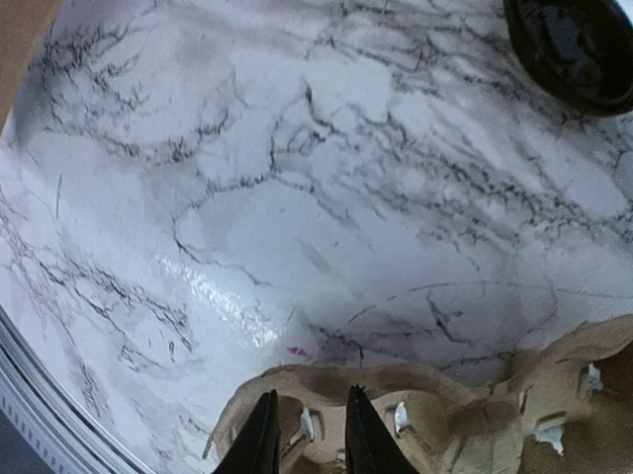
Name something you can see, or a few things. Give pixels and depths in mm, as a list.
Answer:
- cardboard carrier (445, 415): 109 mm

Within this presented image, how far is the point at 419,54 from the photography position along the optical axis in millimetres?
141

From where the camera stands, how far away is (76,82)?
0.174m

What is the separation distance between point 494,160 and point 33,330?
31.1 centimetres

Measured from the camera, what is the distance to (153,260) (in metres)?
0.166

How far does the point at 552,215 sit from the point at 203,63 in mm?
190

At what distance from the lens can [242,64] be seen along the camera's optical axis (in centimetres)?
15.4

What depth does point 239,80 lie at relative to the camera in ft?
0.509

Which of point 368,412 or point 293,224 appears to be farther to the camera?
point 293,224

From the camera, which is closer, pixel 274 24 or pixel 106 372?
pixel 274 24

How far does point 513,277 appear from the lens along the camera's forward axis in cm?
13.8

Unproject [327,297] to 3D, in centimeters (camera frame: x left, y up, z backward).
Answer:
(-0.9, -2.9, -15.2)

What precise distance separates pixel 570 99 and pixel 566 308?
100mm

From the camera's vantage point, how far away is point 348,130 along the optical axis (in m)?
0.148

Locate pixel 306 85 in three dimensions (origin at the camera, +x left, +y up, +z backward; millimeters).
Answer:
(1, 70, -150)

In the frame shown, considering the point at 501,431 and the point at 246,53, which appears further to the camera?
the point at 246,53

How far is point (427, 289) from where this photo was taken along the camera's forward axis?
0.476ft

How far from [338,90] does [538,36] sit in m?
0.109
